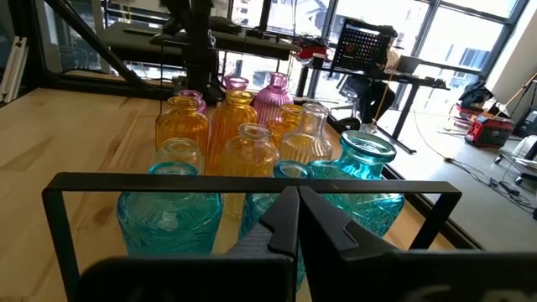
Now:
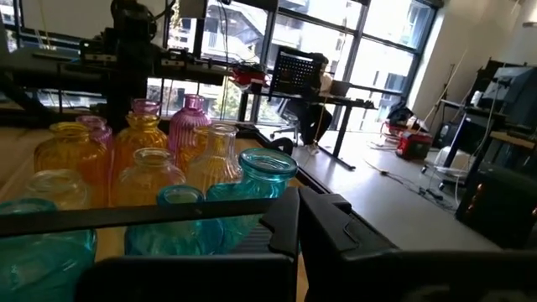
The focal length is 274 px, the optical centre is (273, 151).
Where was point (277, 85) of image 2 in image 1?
[339, 60]
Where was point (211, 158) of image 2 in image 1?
[301, 135]
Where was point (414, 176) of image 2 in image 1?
[484, 166]
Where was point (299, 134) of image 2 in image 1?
[357, 112]
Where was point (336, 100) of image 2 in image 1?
[402, 77]
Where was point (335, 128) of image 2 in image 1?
[396, 108]
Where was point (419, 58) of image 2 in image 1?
[510, 29]
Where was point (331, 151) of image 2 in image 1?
[390, 132]
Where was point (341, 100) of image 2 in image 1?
[408, 77]
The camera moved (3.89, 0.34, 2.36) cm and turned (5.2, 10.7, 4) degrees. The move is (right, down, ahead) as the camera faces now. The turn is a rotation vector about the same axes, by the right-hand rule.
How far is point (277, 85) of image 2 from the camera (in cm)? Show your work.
Match in image 1: (339, 60)
Lens distortion: small
Without the rotation = (339, 60) rotated by (-5.2, -10.7, -4) degrees = (280, 86)
Parallax in x = 280 − 277 = 3 px, too small to triangulate
Estimated depth ≈ 251.2 cm
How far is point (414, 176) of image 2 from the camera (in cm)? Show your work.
Match in image 1: (484, 166)
Lens distortion: small
Without the rotation = (484, 166) rotated by (-5.2, -10.7, -4) degrees = (414, 176)
Parallax in x = 414 − 414 = 0 px, too small to triangulate
Estimated depth ≈ 351.8 cm
